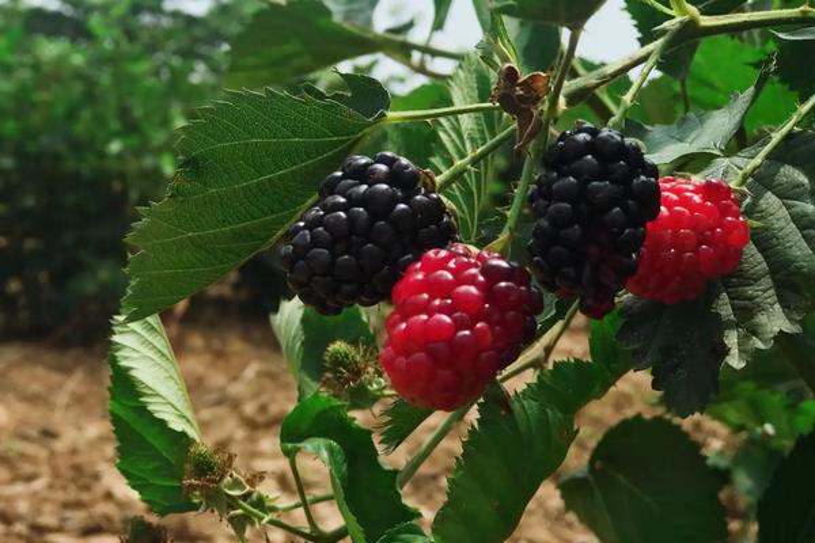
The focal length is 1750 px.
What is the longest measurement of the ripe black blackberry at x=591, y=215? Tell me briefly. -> Looks like 2.6 cm.
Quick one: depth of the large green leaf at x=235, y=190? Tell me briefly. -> Somewhere near 27.9 cm.
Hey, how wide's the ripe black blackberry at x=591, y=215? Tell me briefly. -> 1.8 cm wide.
